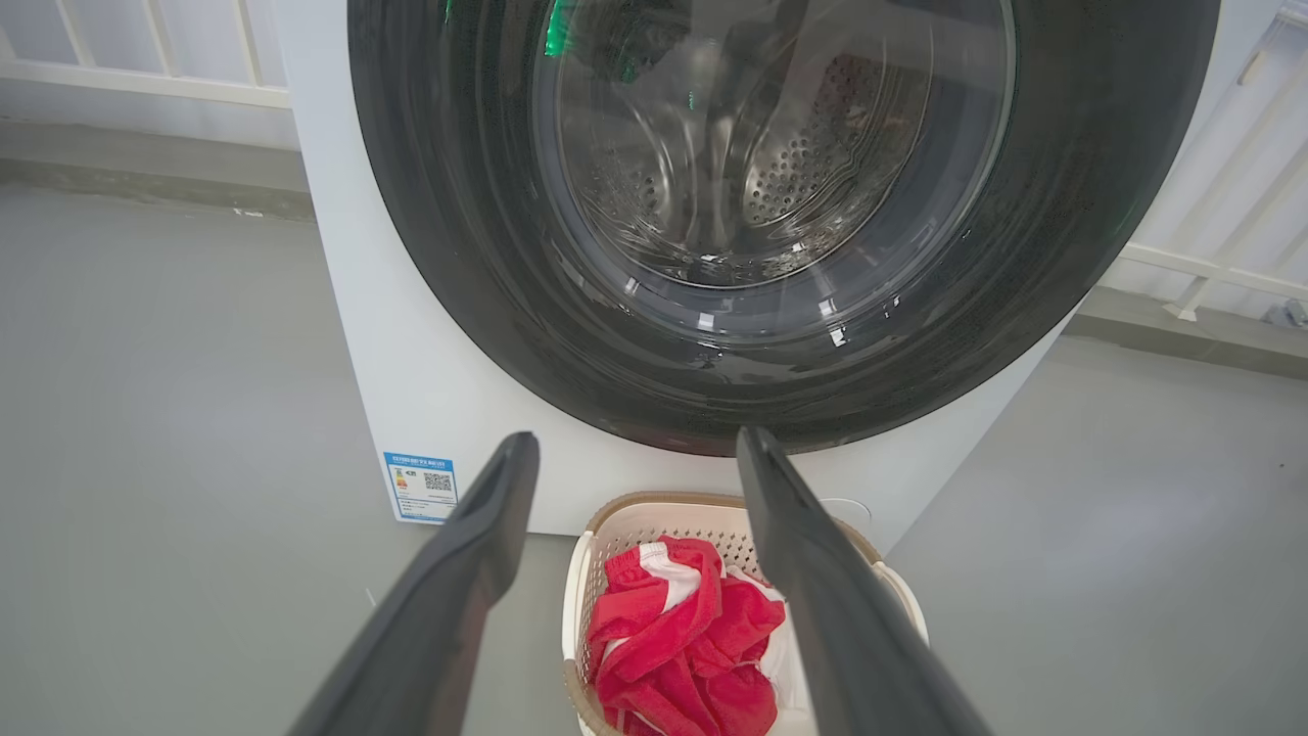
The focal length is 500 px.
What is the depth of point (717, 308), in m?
0.452
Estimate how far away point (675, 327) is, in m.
0.446
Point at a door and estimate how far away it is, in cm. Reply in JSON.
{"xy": [776, 389], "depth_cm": 44.2}
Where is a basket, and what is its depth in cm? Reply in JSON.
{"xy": [635, 510], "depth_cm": 52.4}
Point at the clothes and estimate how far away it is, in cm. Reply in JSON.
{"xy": [675, 634], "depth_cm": 40.1}
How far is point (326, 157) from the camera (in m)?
0.380
